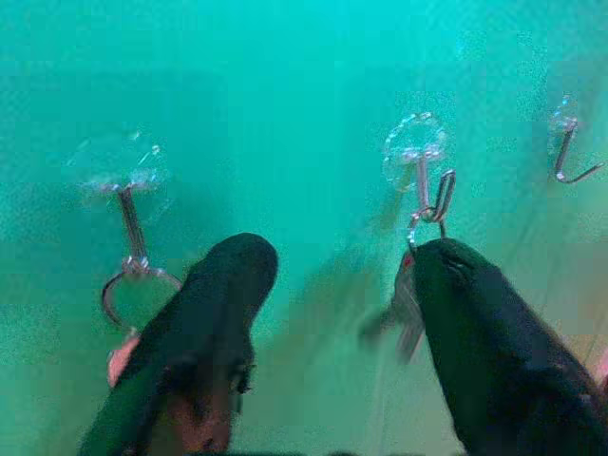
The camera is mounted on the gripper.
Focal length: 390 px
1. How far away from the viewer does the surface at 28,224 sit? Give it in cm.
Somewhere near 9.1 cm.
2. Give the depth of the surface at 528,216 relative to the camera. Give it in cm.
Maybe 17.7 cm.
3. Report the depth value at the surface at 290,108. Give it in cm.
Estimated at 10.6 cm.
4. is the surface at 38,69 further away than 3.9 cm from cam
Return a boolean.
True
